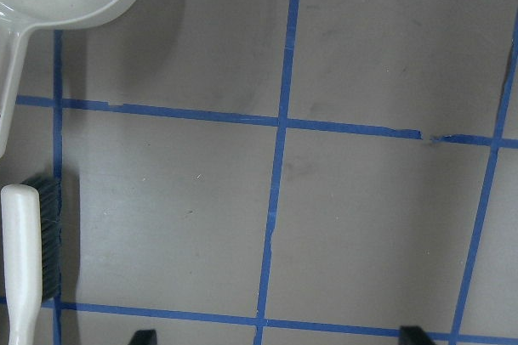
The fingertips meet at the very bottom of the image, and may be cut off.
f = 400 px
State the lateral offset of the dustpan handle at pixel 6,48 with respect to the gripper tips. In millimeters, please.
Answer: Left by 225 millimeters
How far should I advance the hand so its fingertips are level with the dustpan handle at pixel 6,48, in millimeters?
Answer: Around 200 millimeters
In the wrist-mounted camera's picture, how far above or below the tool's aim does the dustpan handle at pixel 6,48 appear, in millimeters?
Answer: Up by 168 millimeters
